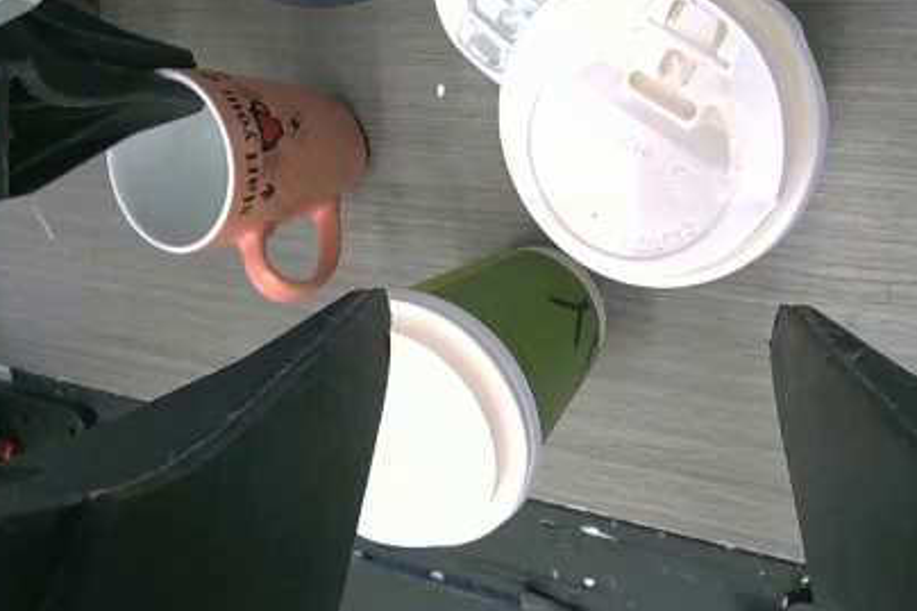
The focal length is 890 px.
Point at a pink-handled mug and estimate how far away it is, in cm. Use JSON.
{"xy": [268, 155], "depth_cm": 33.3}
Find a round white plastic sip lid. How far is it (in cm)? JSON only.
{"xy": [457, 455], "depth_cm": 27.7}
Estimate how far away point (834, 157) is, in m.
0.327
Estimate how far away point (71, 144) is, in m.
0.313
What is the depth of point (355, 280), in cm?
42.5
